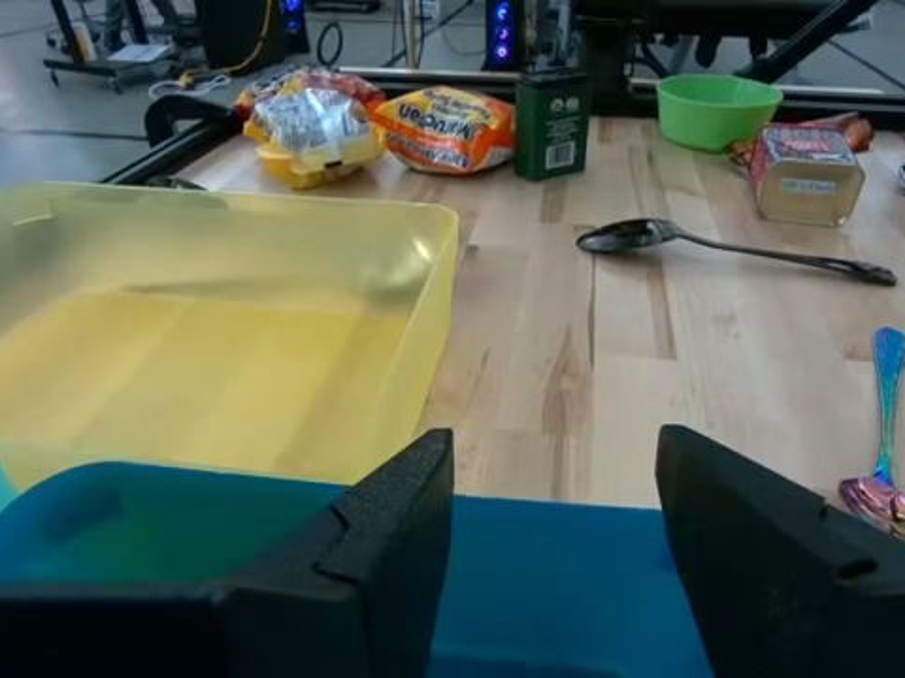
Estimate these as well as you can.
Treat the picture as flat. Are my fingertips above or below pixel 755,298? below
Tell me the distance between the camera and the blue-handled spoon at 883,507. 0.235 meters
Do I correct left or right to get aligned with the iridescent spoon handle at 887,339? right
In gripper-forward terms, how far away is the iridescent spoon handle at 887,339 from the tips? 0.220 meters
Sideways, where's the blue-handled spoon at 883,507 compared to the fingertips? right by 0.138 meters
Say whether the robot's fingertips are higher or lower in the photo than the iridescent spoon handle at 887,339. lower
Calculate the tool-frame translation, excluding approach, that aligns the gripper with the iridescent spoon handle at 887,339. right by 0.202 meters / down by 0.056 meters
